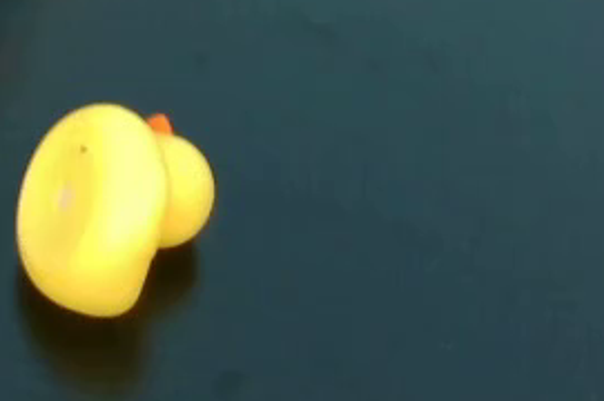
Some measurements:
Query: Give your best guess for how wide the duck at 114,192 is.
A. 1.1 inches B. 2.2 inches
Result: B
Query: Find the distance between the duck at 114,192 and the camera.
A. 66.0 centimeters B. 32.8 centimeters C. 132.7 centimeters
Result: B
